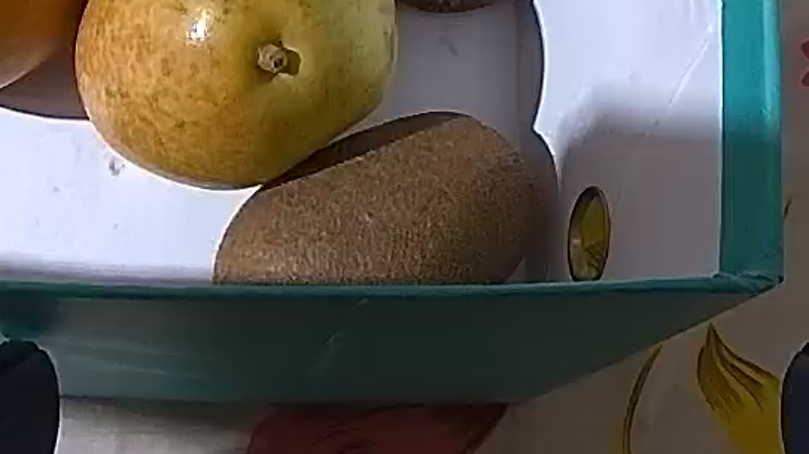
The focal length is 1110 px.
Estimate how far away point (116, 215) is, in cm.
23.1
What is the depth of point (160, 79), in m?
0.186
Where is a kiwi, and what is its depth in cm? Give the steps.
Pixel: (413, 201)
Opposite edges: (251, 197), (538, 197)
Size in the image = 538 - 251 = 287 px
True size ≈ 5.6 cm
Distance from the camera = focal length × true size / size in the image = 1110 × 5.6 / 287 = 21.7 cm
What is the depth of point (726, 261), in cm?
14.5
